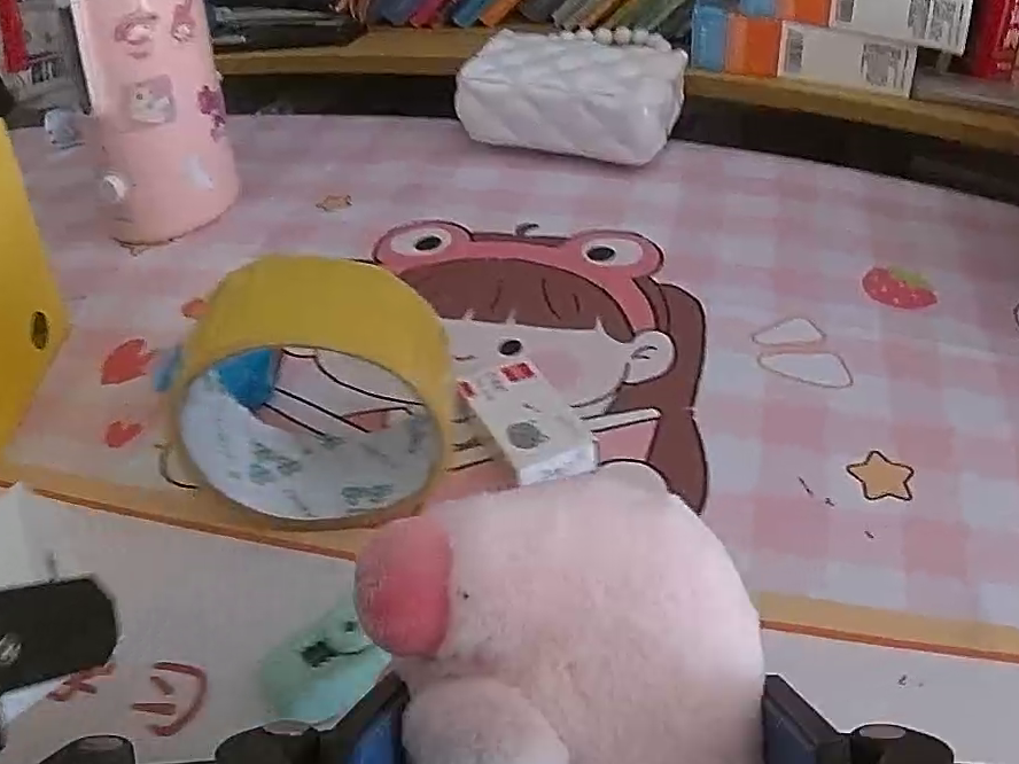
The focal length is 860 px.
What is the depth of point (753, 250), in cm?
41.3
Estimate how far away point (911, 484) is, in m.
0.298
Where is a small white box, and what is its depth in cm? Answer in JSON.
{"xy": [524, 421], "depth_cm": 29.7}
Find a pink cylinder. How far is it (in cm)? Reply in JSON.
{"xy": [157, 94], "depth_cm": 37.3}
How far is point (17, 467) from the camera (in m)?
0.301
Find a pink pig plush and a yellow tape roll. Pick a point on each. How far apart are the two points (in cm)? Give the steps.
Pink pig plush: pixel (599, 679), depth ≈ 11.2 cm
Yellow tape roll: pixel (313, 414), depth ≈ 32.3 cm
Gap in the image plane ≈ 12.0 cm
Depth gap = 32.3 − 11.2 = 21.1 cm
Total distance = √(gap in the image plane² + depth gap²) = √(12.0² + 21.1²) = 24.3 cm
